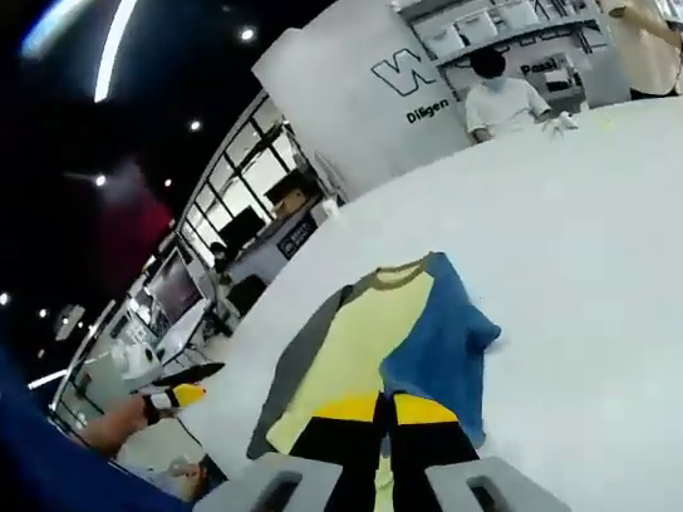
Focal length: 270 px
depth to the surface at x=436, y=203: 46.3 centimeters
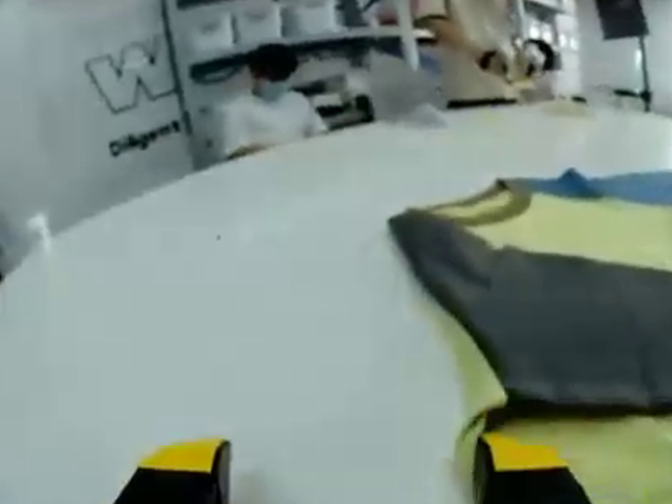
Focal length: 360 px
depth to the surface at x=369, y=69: 267.6 centimeters
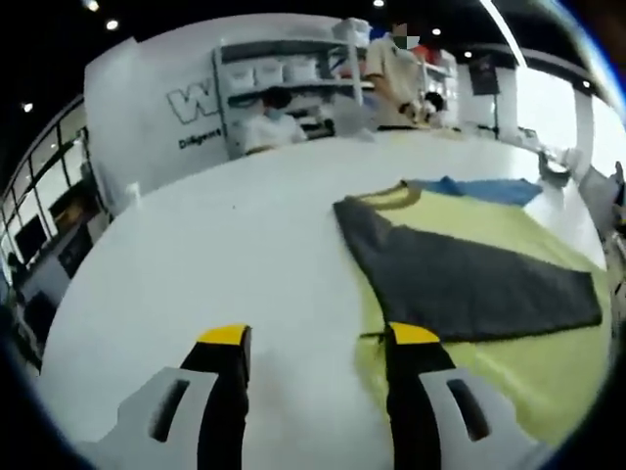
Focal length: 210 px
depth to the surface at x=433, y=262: 17.0 centimeters
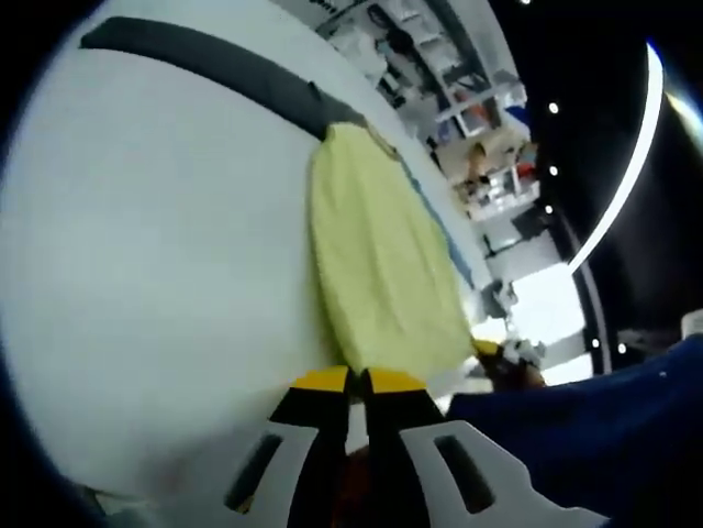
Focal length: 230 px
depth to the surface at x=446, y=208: 85.2 centimeters
